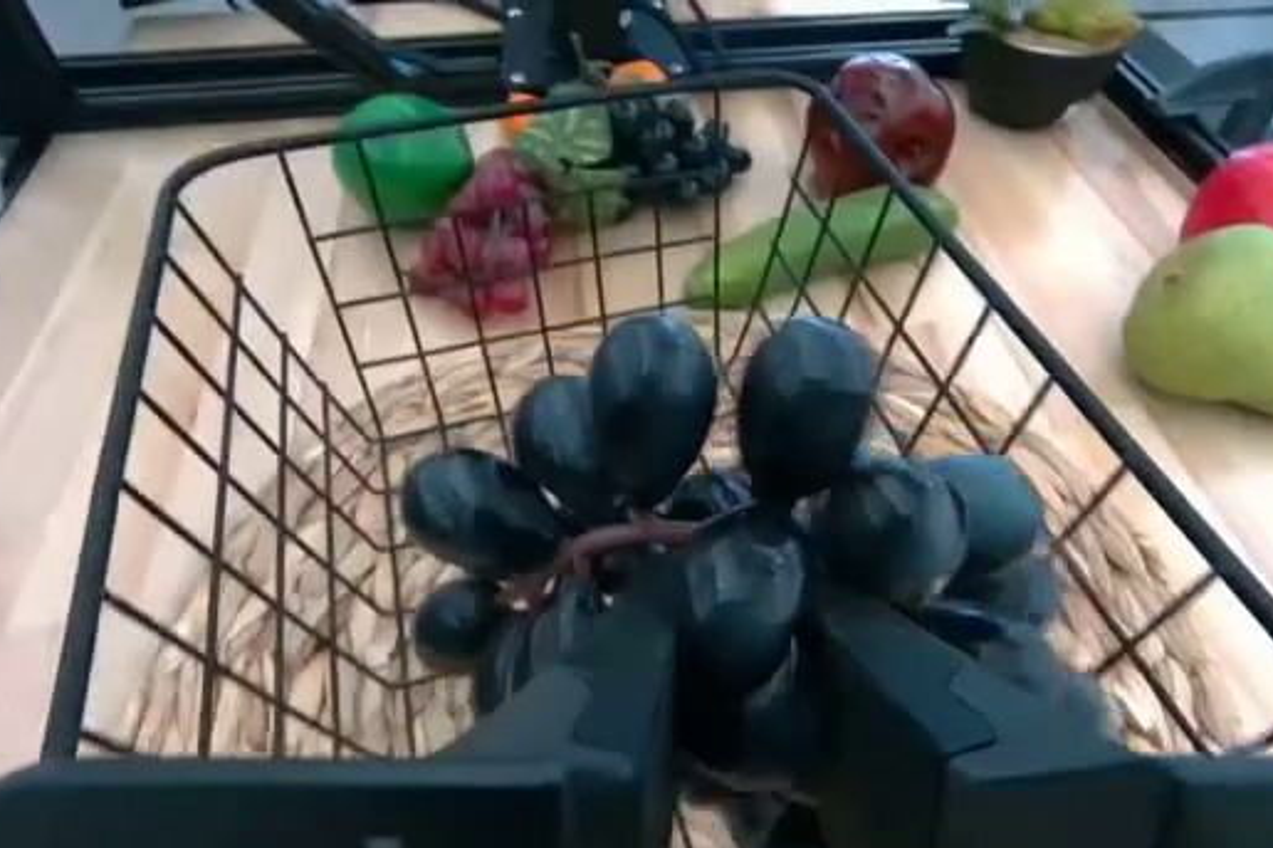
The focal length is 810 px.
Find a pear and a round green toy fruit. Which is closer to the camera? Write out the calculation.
Pear: pixel (1224, 334), depth ≈ 33.4 cm
Round green toy fruit: pixel (421, 161), depth ≈ 41.2 cm
Depths: 33.4 < 41.2
Closer: pear
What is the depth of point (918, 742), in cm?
6.6
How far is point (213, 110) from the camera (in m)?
0.53
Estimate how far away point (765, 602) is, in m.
0.09
